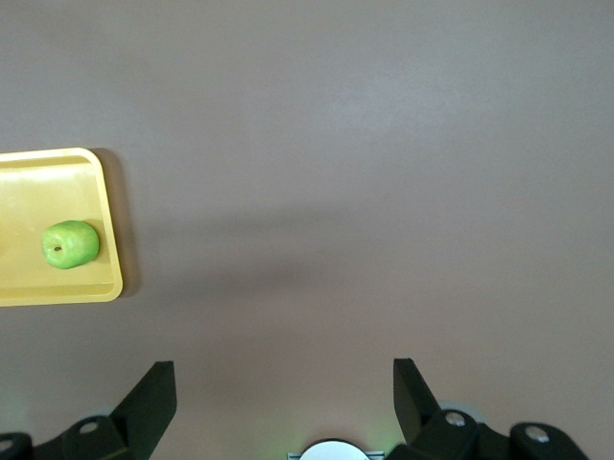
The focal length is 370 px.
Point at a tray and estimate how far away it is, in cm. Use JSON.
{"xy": [42, 187], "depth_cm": 63.0}
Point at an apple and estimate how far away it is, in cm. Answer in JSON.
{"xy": [70, 243], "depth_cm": 58.0}
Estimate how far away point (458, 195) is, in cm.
58.6
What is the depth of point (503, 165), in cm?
57.1
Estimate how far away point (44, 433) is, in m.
0.740
